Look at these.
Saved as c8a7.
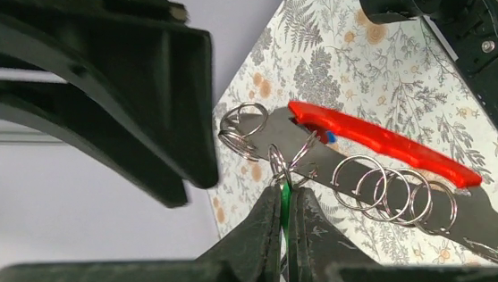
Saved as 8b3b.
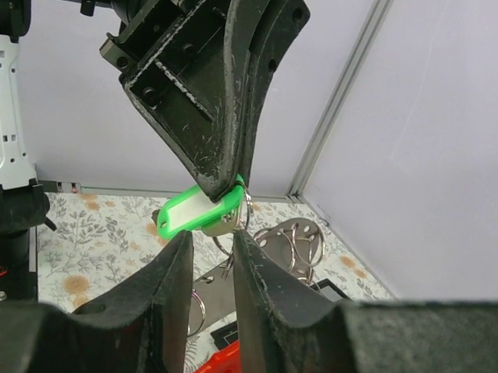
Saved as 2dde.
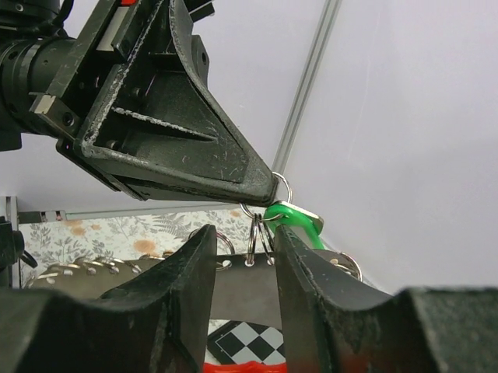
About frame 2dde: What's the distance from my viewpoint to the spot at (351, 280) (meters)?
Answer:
From the lens, the spot at (351, 280) is about 0.085 m away.
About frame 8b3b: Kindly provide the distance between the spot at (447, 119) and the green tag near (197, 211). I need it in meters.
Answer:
The spot at (447, 119) and the green tag near (197, 211) sit about 0.779 m from each other.
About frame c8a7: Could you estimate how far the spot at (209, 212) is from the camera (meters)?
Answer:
The distance from the camera to the spot at (209, 212) is 1.042 m.
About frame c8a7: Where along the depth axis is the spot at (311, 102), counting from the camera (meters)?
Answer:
Looking through the camera, the spot at (311, 102) is about 0.692 m away.
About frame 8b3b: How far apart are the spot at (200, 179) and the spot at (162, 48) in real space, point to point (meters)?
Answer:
Going straight from the spot at (200, 179) to the spot at (162, 48) covers 0.073 m.
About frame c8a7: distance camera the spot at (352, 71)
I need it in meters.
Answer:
The spot at (352, 71) is at a depth of 0.609 m.
